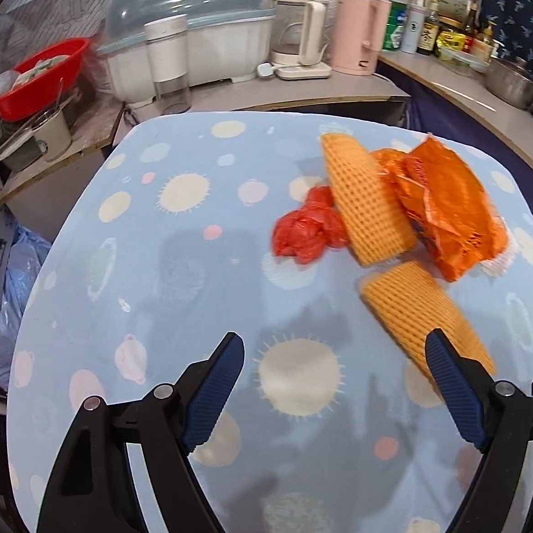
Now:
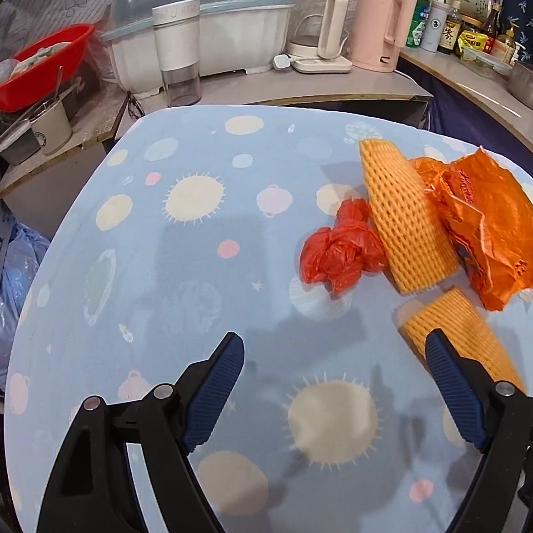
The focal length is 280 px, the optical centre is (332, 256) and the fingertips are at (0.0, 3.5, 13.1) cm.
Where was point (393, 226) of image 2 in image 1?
[351, 206]
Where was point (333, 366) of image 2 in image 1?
[300, 327]
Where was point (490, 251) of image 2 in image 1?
[435, 220]
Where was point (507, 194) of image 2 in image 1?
[454, 172]
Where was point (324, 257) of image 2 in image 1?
[289, 233]
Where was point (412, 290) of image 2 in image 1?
[372, 262]
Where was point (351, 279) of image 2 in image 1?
[315, 252]
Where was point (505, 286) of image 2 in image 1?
[452, 251]
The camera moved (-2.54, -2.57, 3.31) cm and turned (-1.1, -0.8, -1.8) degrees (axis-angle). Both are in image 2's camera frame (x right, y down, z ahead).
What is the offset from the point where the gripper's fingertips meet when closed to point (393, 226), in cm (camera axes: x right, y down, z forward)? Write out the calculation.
In image 1: (351, 206)
Lens distortion: small
Without the rotation = (351, 206) rotated by (1.1, 0.8, 1.8) degrees = (357, 201)
Shift in x = 357 - 393 = -36 px
Pixels from centre = 357 - 332 = 25 px
Depth = (focal length * move right - pixels from centre * move ahead) / shift = (280 * (-2.54) - 25 * 3.31) / (-36) = (-711.2 - 82.75) / (-36) = -793.95 / (-36) = 22.1 cm
Right of the camera ~ 4.9 cm
Down from the camera ~ -2.5 cm
Offset = (right, down, depth) - fingertips = (4.9, -2.5, 22.1) - (0.0, 3.5, 13.1) = (4.9, -6.0, 9.0) cm
Is that point where the fingertips would close? no
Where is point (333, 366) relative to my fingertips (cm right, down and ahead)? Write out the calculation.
In image 1: (300, 327)
Lens distortion: too large to triangulate
Depth by eye ~ 18.6 cm
Right of the camera ~ 0.1 cm
Down from the camera ~ 7.7 cm
Offset = (right, down, depth) - fingertips = (0.1, 7.7, 18.6) - (0.0, 3.5, 13.1) = (0.1, 4.2, 5.5) cm
Is that point where the fingertips would close? no
